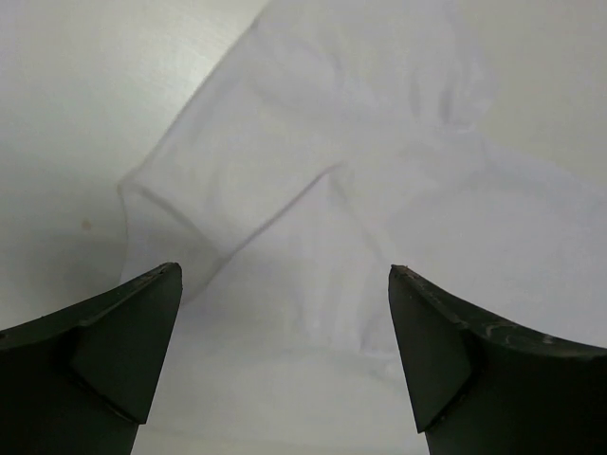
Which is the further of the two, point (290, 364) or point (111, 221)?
point (290, 364)

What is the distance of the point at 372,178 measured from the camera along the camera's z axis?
11.52 inches

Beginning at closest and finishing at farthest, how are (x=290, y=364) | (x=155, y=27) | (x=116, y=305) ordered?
(x=116, y=305) < (x=155, y=27) < (x=290, y=364)

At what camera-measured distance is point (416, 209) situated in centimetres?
31.3

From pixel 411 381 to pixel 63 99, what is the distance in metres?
0.234

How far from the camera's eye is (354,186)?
0.289 m

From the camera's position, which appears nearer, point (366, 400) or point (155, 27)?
point (155, 27)

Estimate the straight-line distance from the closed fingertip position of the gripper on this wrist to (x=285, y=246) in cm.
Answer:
13.3

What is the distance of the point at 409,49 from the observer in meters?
0.278

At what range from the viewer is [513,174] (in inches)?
13.37

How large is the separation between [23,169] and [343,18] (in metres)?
0.227

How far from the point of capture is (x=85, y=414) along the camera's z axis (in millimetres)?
85

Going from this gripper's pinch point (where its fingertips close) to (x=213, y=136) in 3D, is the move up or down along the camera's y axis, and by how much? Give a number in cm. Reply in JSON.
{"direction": "up", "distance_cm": 8.0}

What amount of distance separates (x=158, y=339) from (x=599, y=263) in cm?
48.0

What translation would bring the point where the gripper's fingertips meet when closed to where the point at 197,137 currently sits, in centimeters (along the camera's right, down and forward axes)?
(-5.9, -7.8, 9.4)

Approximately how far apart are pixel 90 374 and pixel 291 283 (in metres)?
0.209

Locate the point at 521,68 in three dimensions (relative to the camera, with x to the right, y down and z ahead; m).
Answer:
(0.192, -0.139, 0.315)

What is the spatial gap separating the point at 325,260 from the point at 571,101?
0.908 ft

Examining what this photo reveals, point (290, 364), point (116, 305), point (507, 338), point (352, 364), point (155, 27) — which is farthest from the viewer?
point (352, 364)

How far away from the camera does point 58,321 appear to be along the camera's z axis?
0.088 m

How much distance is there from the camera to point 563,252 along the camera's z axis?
0.387m

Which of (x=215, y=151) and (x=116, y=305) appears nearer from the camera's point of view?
(x=116, y=305)

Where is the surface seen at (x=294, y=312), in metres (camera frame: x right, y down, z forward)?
(-0.001, 0.065, 0.298)

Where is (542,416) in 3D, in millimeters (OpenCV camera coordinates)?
(39, 30, 59)

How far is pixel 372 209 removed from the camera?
11.77 inches

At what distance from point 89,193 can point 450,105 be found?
27.6 centimetres

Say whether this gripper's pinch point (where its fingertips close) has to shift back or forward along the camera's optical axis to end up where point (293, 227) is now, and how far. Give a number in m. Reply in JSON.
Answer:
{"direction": "forward", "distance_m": 0.131}
